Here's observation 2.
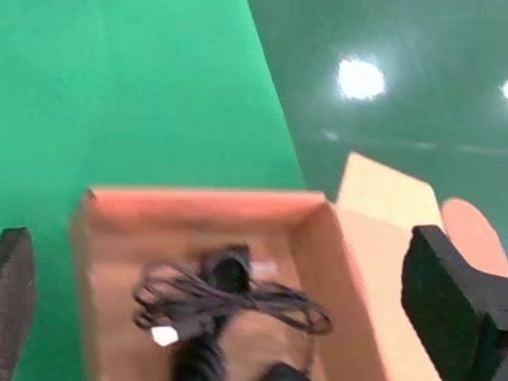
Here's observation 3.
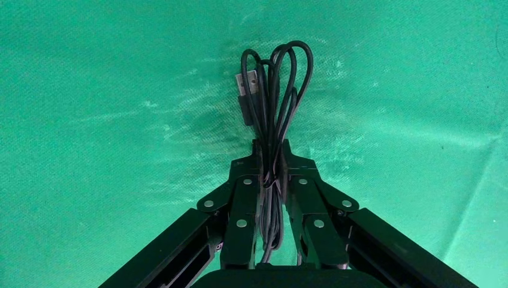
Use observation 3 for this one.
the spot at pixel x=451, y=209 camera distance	8.4 in.
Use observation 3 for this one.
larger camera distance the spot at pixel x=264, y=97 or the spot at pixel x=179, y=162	The spot at pixel x=179, y=162.
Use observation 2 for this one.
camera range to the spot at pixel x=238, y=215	15.7 in.
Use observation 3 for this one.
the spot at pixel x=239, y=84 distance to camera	6.2 in.
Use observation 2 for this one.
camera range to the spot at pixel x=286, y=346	15.4 in.
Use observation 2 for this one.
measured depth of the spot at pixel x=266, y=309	15.1 in.
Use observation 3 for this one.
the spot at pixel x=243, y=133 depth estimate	6.8 in.
